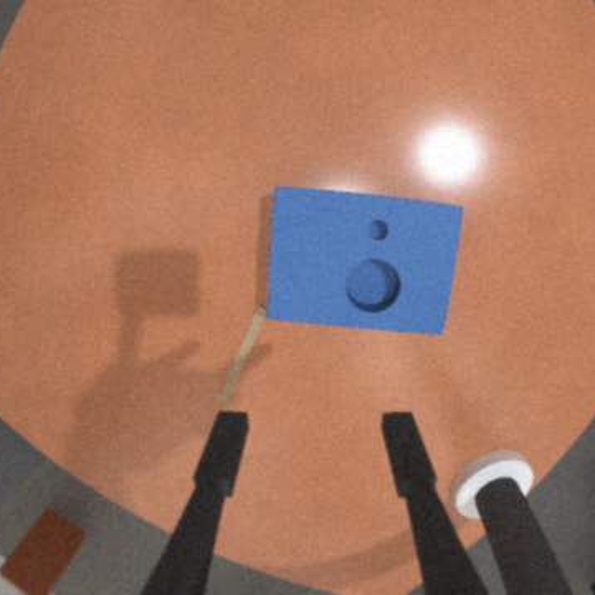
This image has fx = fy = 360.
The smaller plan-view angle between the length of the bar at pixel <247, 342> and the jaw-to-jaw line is 65°.
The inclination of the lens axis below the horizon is 73°.
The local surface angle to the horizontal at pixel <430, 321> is 0°.
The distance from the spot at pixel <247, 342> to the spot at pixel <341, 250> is 117 mm.
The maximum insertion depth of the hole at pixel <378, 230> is 12 mm.
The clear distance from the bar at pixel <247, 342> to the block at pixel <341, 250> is 8 mm.
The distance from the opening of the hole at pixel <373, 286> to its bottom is 20 mm.
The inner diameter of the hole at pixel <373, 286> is 37 mm.
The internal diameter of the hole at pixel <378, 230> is 13 mm.
